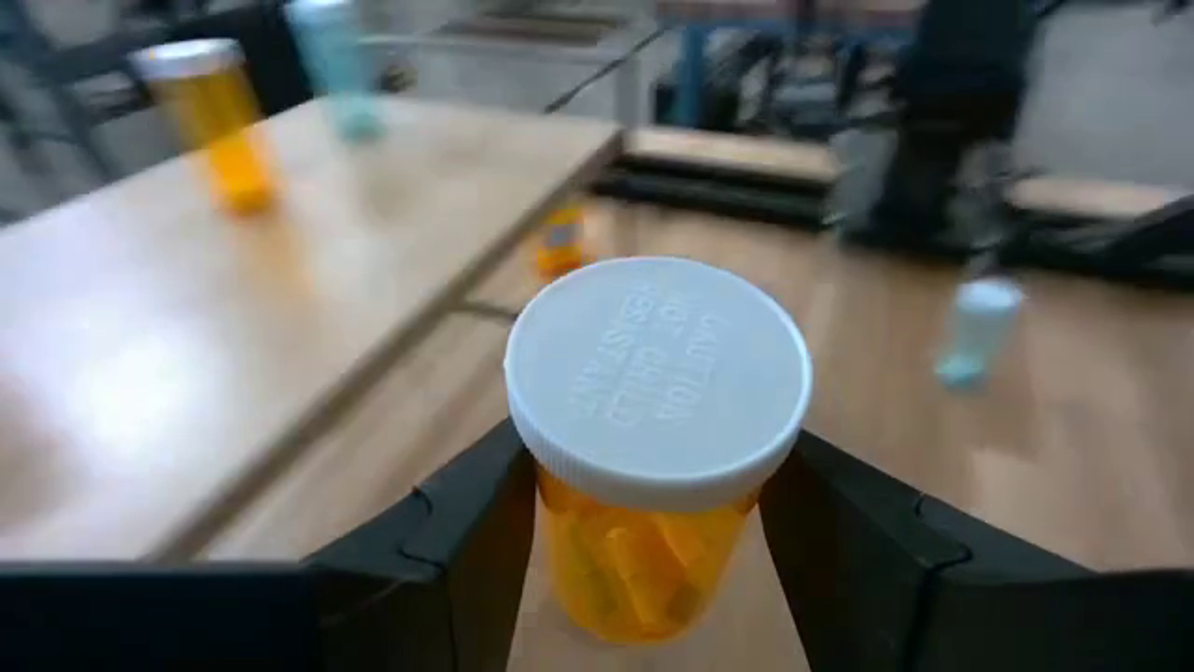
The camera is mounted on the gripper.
**Question:** Looking at this photo, what's the depth of the slim orange bottle at (193,73)? (in centimetres)
**Answer:** About 21.4 cm

**Question:** Could you estimate how far the white cap at (661,363) is from the camera? (in centimetres)
**Answer:** About 8.7 cm

**Question:** In this image, is the white cap at (661,363) narrower than 9 cm?
**Answer:** Yes

**Question:** Judging from the image, how far is the white cap at (661,363) from the slim orange bottle at (193,73)? (in centimetres)
**Answer:** About 22.3 cm

